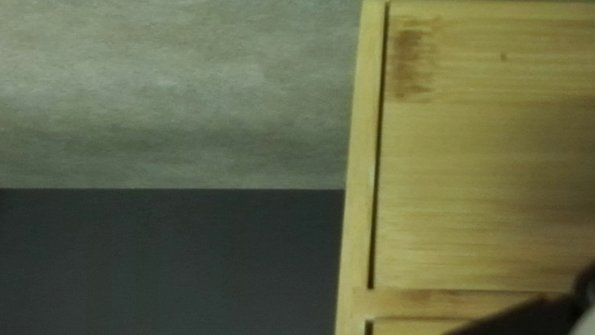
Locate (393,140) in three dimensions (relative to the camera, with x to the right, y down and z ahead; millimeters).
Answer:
(21, -6, 178)

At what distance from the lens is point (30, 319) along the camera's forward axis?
0.502 metres

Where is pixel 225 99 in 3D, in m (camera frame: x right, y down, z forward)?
(-0.026, -0.026, 0.308)

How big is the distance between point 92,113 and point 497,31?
20.4 cm

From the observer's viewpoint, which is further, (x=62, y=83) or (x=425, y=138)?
(x=62, y=83)

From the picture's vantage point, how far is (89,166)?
425 mm

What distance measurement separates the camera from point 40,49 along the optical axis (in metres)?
0.277

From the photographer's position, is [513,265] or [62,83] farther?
[62,83]

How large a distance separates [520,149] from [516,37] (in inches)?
1.09

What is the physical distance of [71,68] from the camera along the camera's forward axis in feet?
0.953

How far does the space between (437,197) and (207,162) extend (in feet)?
0.785

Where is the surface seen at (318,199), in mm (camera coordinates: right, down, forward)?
(13, 18, 471)

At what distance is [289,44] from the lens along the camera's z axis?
0.253 meters

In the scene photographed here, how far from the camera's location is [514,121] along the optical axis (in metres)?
0.174

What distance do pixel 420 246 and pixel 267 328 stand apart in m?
0.311

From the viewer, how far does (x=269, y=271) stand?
1.548 ft

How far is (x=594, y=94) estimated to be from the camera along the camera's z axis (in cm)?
17.2

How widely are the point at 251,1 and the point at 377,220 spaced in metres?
0.084

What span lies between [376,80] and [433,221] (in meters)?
0.035

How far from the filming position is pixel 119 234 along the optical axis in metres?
0.495
